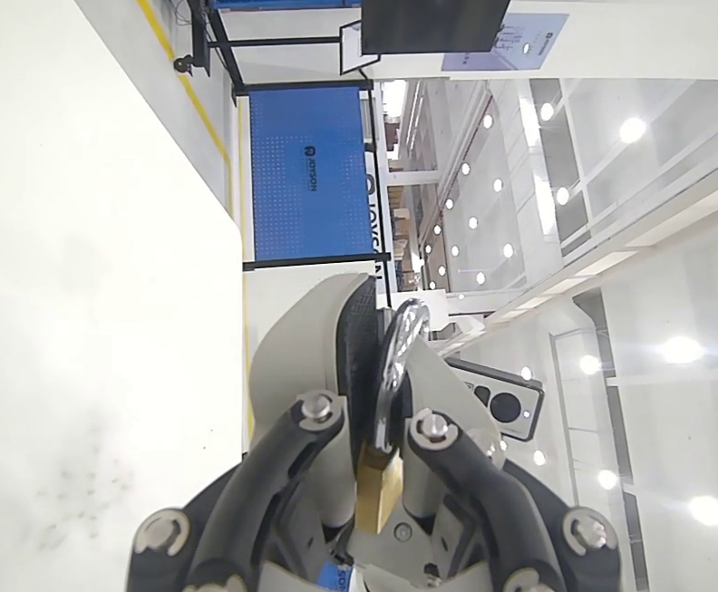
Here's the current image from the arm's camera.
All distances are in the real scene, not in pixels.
**Estimate the distance that separates the point at <427, 0> and the point at <200, 189>.**
2.30 metres

**Given 0.3 metres, is the point at <200, 189> nearer the camera than that? True or false?**
False

**The point at <48, 163> or the point at <625, 307>, farther from camera?**
The point at <625, 307>

**how far is it the point at <597, 43> to the point at <293, 86>**
2.42 metres

**How far away from the viewer does the point at <427, 0> sit?**
2.28 metres

**The point at <625, 307> is how far from the point at <48, 163>?**
8.37 metres

**What's the distance from my viewpoint to the point at <59, 583>?**
0.25 metres

